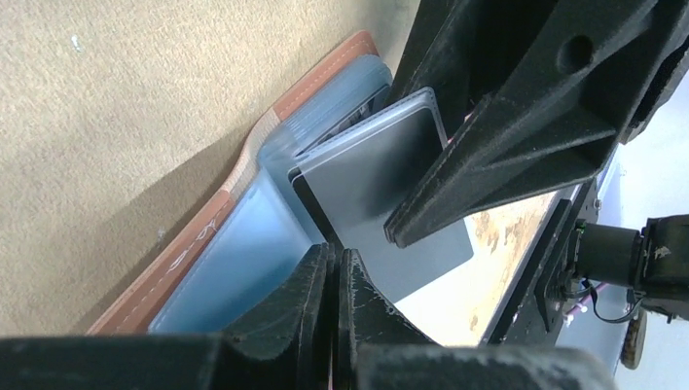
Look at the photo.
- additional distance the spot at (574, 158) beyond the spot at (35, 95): 4 centimeters
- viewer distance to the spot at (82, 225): 12 centimeters
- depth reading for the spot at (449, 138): 16 centimeters
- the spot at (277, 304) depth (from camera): 9 centimeters
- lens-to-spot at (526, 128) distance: 12 centimeters
